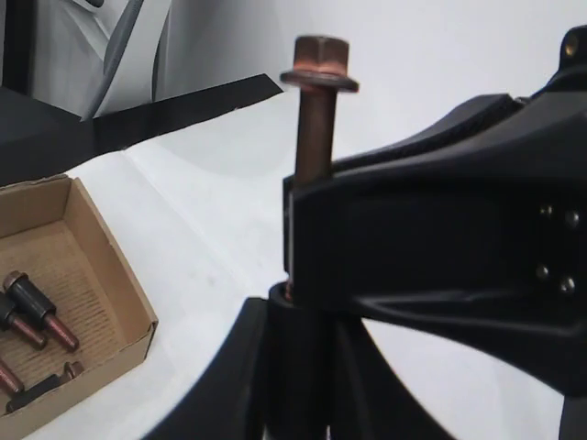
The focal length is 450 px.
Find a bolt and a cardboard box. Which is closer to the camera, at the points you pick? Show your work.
Bolt: at (23, 292), depth ~ 33.1 cm
Cardboard box: at (56, 238), depth ~ 39.0 cm
Compare the depths: 33.1 < 39.0
Answer: bolt
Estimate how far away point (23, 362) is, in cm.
32.2
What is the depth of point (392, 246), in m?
0.098
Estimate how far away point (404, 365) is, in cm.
45.3
